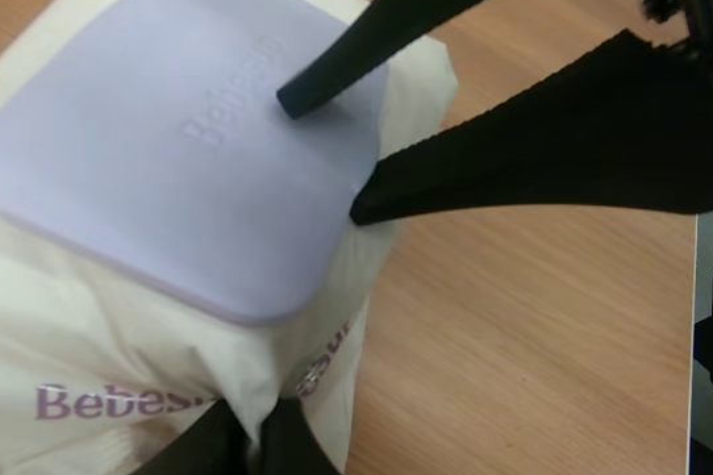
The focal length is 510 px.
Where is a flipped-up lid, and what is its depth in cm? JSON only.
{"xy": [150, 153], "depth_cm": 10.8}
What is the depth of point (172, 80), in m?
0.118
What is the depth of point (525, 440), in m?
0.194
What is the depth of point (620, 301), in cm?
24.4
